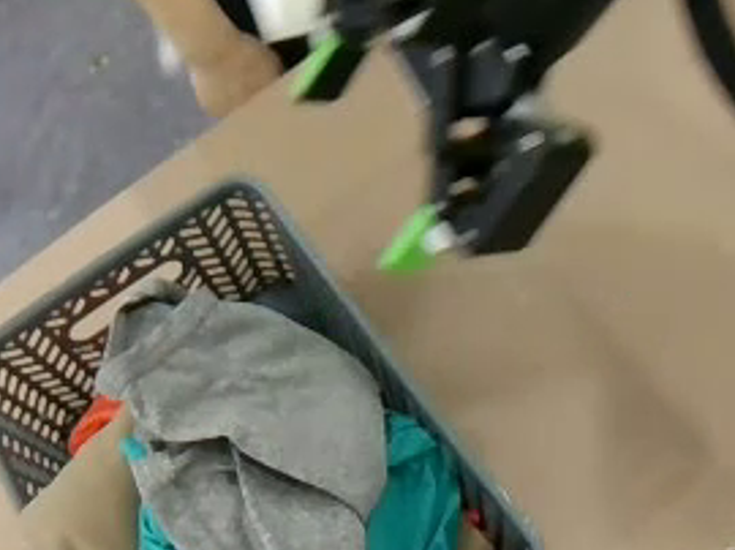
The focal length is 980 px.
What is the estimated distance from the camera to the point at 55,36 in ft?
6.685

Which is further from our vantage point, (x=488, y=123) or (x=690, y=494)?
(x=690, y=494)

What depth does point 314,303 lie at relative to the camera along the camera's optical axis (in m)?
0.663

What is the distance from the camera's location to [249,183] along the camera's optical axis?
583 millimetres

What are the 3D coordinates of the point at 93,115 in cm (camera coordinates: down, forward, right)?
(-31.9, 192.3, -55.6)

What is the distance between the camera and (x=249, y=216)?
61.8 centimetres

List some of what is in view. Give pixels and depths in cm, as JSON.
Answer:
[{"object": "grey garment", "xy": [257, 466], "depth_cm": 46.3}]

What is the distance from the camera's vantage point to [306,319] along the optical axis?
67.3cm

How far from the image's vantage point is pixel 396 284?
2.230ft

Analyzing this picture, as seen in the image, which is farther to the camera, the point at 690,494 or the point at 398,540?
the point at 690,494

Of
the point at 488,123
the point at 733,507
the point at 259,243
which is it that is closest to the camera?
the point at 488,123

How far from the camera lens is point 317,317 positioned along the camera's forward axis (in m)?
0.671

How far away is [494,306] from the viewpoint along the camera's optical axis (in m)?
0.661

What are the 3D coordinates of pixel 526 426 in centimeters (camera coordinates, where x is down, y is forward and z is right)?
(9.8, 62.1, 10.2)

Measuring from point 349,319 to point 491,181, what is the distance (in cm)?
22.7

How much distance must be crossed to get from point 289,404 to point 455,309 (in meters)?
0.211

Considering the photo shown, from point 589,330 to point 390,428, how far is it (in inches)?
7.65

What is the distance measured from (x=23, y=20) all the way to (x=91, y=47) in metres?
0.222
